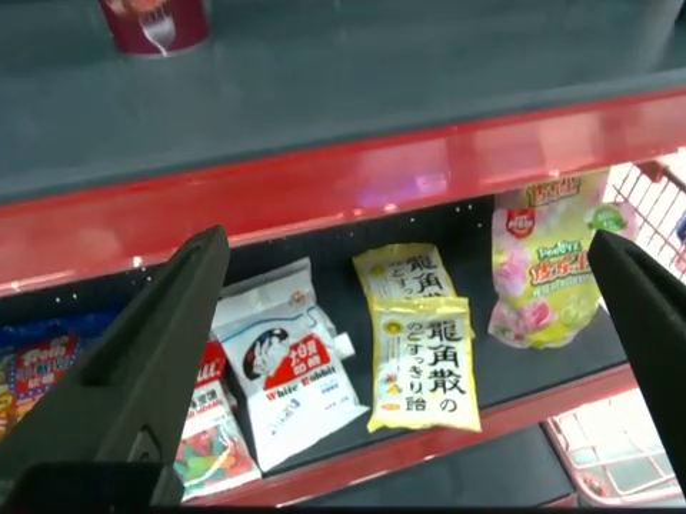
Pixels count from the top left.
how far away is the yellow bag at pixel (419, 363) from the camera in this shot
[centimeters] Leave out the unit.
Answer:
58.7
Guess how far the white bag at pixel (277, 373) is from the lens. [centimeters] Leave out the unit.
Answer:
57.4
Depth estimate for the pink-and-green bag at pixel (548, 264), please. [centimeters] Leave out the unit.
Answer:
54.2
distance from camera to the surface at (378, 77)? [centimeters] Leave out the unit.
Answer:
28.1
Tell me the distance from the viewpoint to the surface at (470, 244). [centimeters] Leave out the unit.
Answer:
75.2
What is the depth value of the surface at (670, 69)? [centimeters] Leave out the unit.
Answer:
26.4
camera to the surface at (406, 169) distance pls
[centimeters] Leave out the unit.
Answer:
24.6
Compute the norm of the vector from the white bag at pixel (277, 373) to the yellow bag at pixel (419, 363). [centimeters] Leave out the unit.
Answer:
17.6
